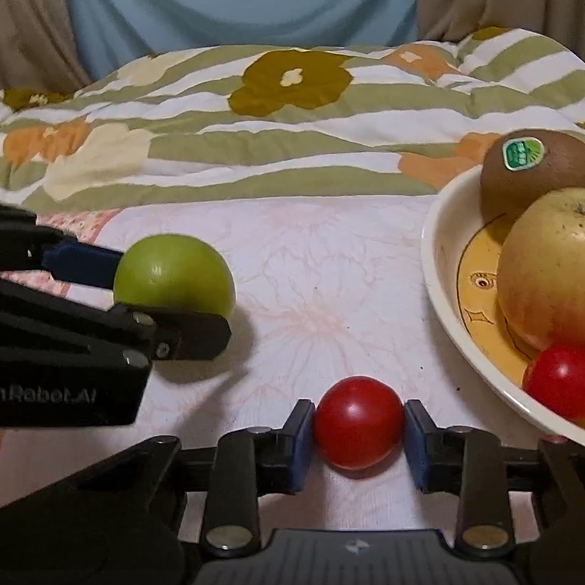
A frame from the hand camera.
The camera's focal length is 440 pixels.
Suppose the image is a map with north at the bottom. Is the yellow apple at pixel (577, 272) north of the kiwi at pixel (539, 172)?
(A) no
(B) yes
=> B
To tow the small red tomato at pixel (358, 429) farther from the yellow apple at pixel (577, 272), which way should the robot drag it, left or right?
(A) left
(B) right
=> A
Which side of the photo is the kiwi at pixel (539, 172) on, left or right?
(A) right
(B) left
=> A
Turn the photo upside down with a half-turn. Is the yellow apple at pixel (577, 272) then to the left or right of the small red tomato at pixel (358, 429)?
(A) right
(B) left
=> B
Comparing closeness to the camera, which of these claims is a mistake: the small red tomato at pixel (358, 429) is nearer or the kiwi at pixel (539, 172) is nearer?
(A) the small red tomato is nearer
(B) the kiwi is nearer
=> B
